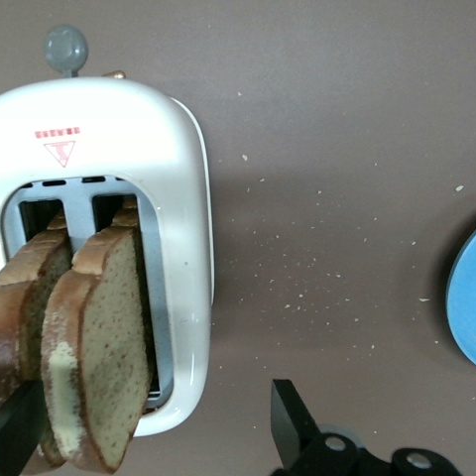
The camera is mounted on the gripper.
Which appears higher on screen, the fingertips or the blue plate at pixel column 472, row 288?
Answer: the blue plate at pixel column 472, row 288
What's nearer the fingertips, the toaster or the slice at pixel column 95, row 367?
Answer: the slice
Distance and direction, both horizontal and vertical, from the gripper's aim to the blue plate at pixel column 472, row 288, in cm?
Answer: right by 28.2 cm, up by 0.2 cm
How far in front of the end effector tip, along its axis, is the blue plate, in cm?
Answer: 19.6 cm
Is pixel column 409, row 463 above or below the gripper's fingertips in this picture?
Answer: below
